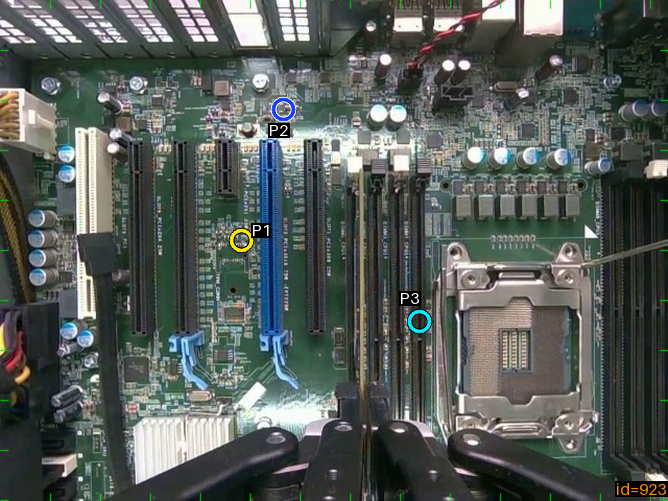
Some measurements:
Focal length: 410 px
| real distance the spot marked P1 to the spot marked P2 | 0.07 m |
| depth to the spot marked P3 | 0.20 m |
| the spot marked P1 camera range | 0.20 m |
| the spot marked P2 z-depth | 0.20 m |
